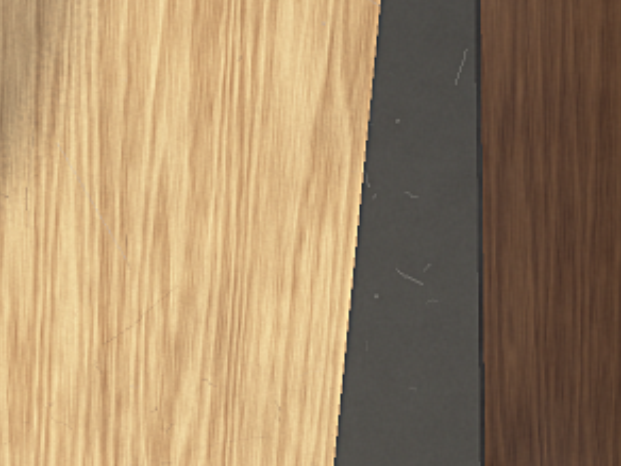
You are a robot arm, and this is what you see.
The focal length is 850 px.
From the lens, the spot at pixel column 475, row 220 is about twenty-three centimetres away.
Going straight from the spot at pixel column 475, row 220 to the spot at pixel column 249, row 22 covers eight centimetres.
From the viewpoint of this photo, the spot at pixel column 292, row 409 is twenty-four centimetres away.
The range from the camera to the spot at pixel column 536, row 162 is eighty-five centimetres.
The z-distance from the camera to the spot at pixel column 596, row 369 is eighty-nine centimetres.
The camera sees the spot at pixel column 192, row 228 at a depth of twenty-three centimetres.
